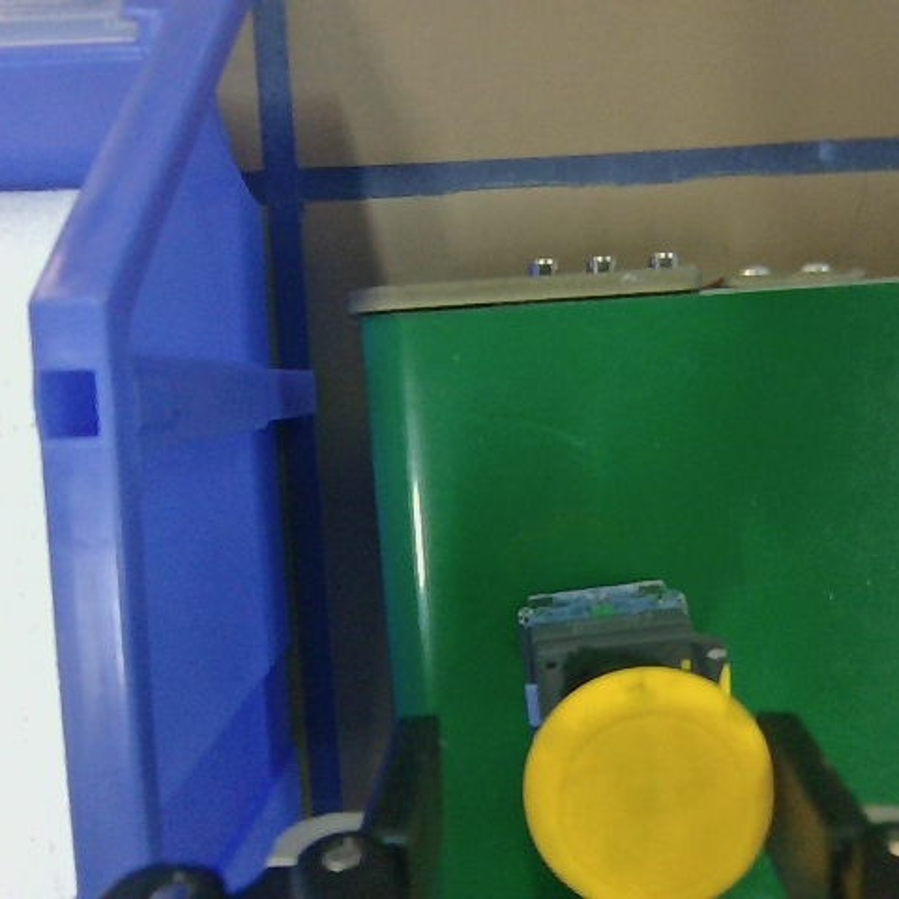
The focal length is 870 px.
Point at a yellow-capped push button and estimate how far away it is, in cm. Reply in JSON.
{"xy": [648, 766], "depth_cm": 14.2}
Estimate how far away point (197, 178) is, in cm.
19.6
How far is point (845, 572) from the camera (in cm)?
20.1
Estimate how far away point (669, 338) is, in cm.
19.5
